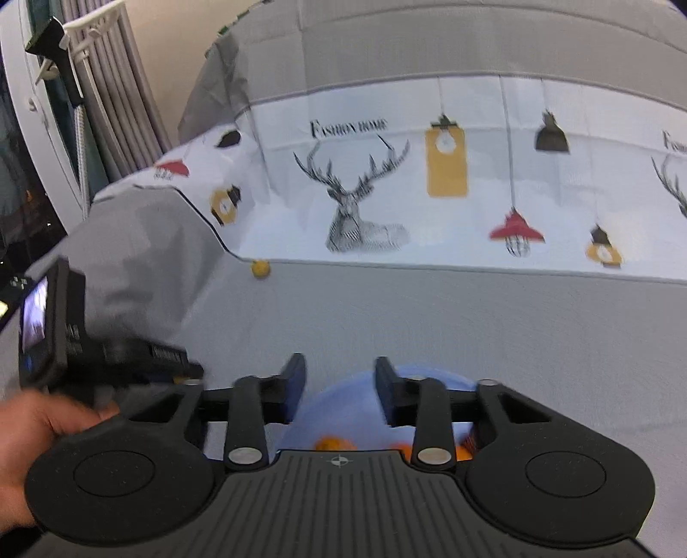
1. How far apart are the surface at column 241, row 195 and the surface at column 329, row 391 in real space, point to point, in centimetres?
Approximately 37.9 centimetres.
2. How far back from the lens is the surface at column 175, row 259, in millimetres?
Close to 397 millimetres.
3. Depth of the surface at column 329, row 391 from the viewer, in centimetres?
Roughly 25.9 centimetres.
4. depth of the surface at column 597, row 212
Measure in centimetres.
34.4 centimetres or so.
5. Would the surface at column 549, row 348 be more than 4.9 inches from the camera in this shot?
yes
